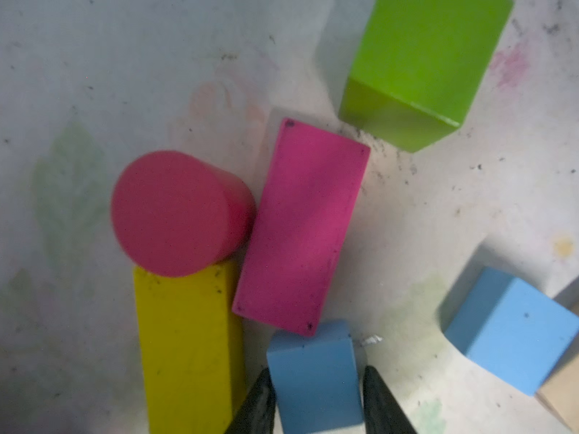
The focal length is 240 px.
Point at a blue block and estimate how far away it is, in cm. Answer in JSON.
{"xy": [511, 329], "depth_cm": 7.6}
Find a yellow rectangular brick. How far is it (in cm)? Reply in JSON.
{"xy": [190, 329], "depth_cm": 7.2}
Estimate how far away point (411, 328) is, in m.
0.09
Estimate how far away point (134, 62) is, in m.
0.08
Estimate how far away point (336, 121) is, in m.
0.08
